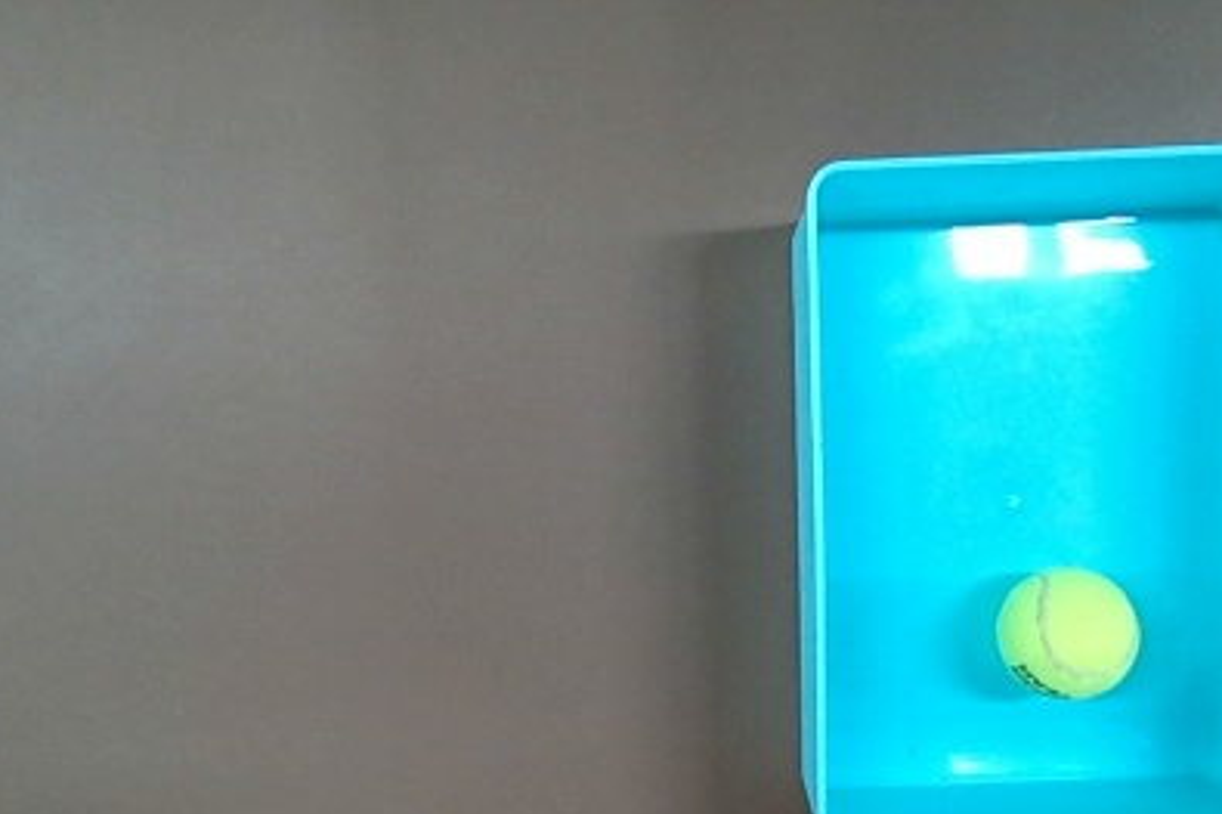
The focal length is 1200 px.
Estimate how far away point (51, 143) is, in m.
0.631
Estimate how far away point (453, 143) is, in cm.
62.6
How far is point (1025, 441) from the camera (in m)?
0.635
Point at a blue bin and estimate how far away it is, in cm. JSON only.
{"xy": [818, 512], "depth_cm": 54.6}
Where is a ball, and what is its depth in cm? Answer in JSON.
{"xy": [1068, 639], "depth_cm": 58.5}
